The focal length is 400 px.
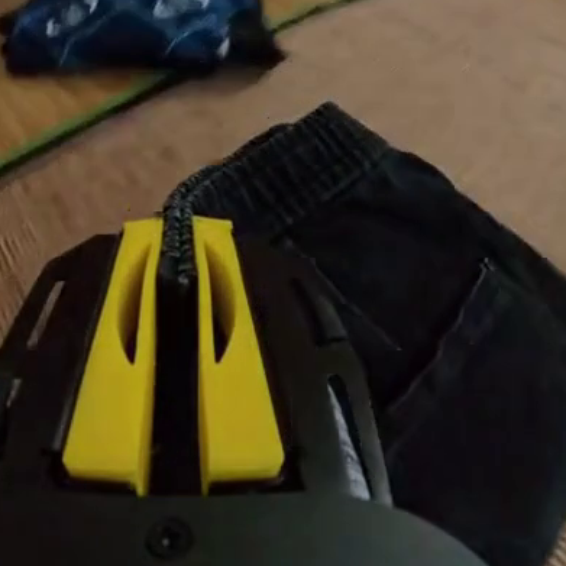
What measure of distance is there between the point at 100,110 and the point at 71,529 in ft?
1.53

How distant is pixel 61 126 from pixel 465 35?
681 mm

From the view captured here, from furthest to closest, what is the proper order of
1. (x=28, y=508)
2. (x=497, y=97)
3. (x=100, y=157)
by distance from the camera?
(x=497, y=97) > (x=100, y=157) > (x=28, y=508)

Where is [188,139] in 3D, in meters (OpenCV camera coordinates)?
(-0.097, -0.151, 0.405)

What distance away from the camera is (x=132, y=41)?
42.4cm

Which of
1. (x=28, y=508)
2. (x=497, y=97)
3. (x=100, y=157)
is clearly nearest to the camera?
(x=28, y=508)

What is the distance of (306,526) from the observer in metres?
0.05

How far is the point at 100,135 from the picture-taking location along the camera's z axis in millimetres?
393

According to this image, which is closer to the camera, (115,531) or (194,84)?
(115,531)

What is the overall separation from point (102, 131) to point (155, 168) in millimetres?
92

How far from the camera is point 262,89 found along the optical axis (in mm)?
462

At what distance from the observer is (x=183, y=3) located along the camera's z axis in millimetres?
433

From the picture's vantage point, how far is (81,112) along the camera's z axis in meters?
0.40

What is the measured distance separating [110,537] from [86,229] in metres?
0.34

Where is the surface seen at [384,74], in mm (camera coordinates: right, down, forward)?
(150, -274, 509)

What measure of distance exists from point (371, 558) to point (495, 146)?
0.52 metres

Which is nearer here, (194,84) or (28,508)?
(28,508)

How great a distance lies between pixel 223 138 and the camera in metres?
0.41

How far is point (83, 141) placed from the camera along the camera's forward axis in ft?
1.27

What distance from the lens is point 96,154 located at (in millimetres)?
379

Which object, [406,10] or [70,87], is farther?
[406,10]

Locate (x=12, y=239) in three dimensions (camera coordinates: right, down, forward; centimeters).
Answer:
(-24.7, -3.4, 31.7)

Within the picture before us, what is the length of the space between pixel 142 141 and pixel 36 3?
33.5 cm
